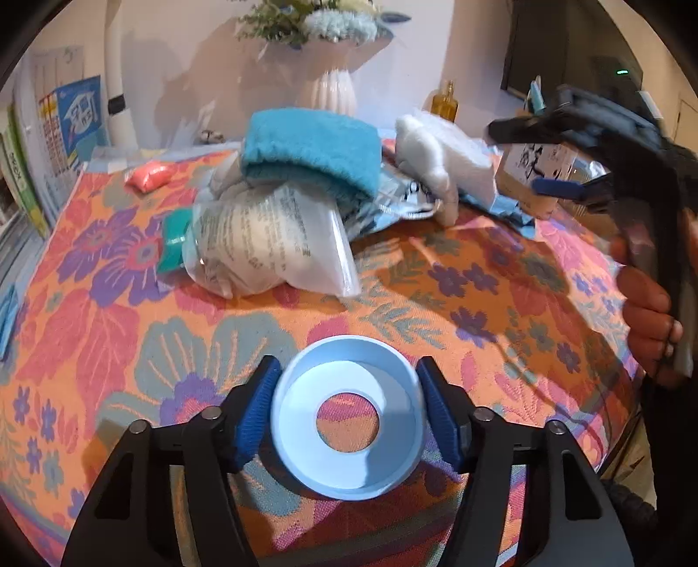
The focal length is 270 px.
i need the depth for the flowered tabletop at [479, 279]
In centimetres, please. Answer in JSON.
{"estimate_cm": 17.9}
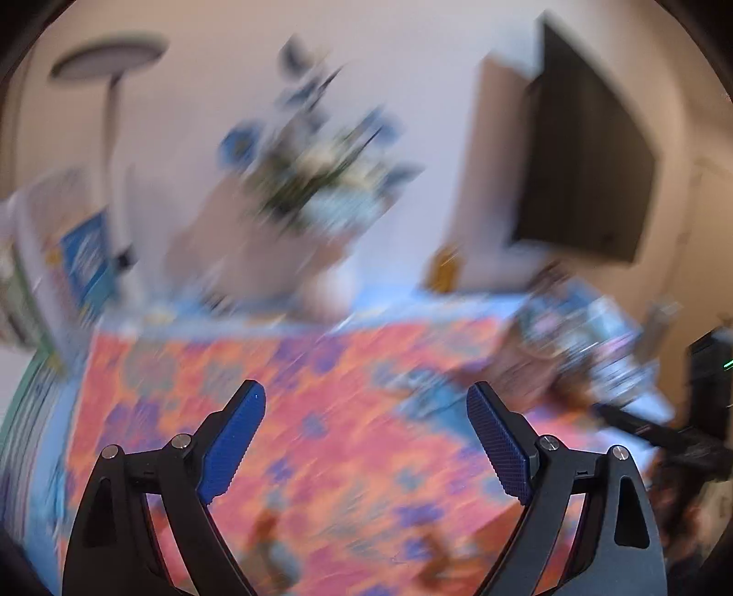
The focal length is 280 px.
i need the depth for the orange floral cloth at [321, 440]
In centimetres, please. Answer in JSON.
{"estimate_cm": 28.4}
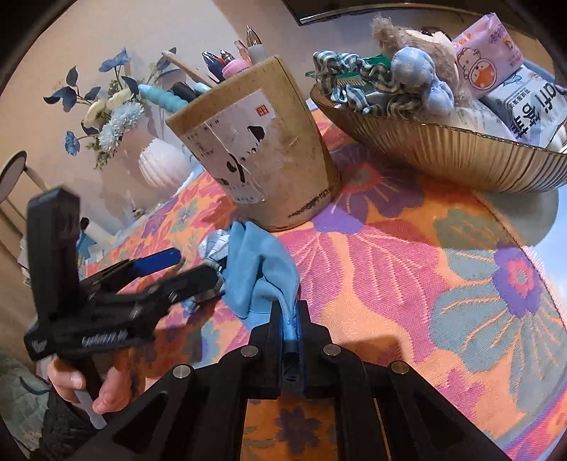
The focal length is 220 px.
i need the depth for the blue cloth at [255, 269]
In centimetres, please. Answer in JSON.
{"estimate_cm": 14.2}
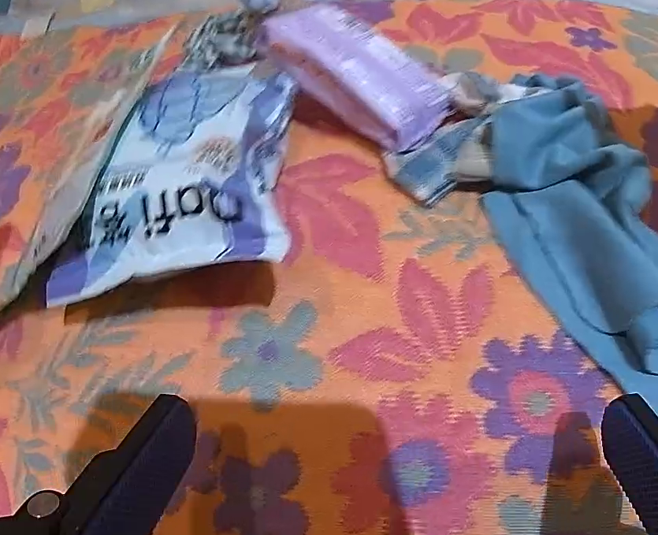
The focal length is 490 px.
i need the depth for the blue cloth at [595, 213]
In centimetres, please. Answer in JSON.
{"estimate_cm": 13.6}
